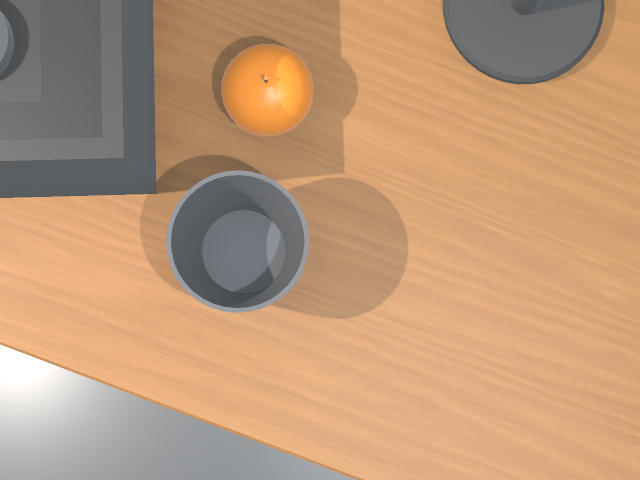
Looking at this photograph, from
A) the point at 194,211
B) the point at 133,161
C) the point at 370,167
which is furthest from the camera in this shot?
the point at 370,167

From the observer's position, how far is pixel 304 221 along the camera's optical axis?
890mm

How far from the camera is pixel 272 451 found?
1775 mm

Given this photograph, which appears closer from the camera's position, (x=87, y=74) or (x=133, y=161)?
(x=133, y=161)

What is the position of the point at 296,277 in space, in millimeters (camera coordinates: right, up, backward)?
(-15, -24, -886)

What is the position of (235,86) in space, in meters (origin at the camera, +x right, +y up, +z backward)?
(-0.057, 0.103, -0.930)

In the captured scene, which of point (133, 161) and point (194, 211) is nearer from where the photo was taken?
point (133, 161)

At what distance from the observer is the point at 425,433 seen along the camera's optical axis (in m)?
0.96

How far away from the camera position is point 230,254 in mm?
968

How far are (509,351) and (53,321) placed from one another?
319 millimetres

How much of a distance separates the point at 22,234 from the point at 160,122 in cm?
12.5

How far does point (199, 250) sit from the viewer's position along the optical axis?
3.152 feet

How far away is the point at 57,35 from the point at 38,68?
2.7 cm

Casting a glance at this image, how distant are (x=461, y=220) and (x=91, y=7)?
0.30 m

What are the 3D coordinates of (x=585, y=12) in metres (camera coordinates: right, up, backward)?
(0.187, 0.160, -0.975)

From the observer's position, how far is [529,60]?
972mm

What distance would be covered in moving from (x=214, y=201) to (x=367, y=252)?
4.60 inches

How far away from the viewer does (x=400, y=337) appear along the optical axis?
96.8 centimetres

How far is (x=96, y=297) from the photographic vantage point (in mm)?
969

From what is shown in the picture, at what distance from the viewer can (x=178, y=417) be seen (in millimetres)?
1778

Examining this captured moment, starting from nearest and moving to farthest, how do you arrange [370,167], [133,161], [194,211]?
1. [133,161]
2. [194,211]
3. [370,167]

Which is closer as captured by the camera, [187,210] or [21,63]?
[187,210]

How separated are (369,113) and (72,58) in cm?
21.4
